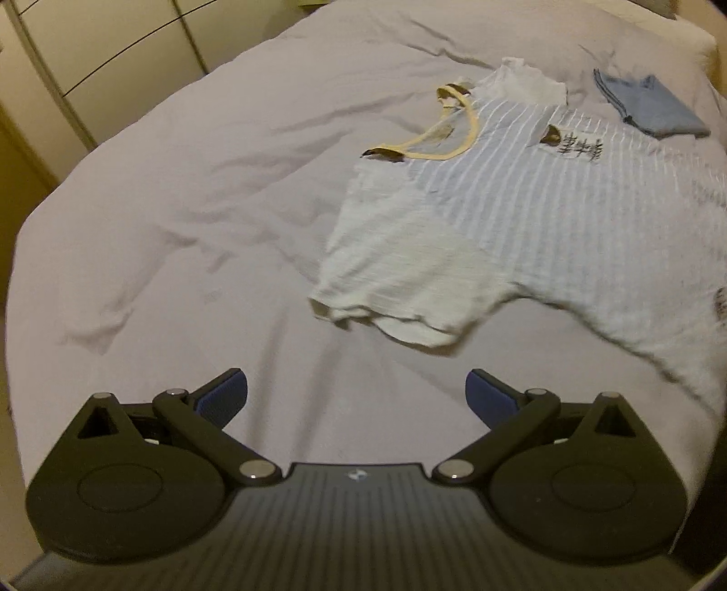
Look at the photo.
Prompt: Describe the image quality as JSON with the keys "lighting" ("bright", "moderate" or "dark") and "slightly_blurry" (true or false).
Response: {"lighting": "moderate", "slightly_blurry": true}

Prompt: How far is pixel column 385, row 448 from where the picture was taken (m)? Reply in plain English.
Response: It's roughly 0.269 meters from the lens.

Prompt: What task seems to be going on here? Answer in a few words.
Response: Probably handling or folding clothes

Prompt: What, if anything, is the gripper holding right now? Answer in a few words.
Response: Nothing

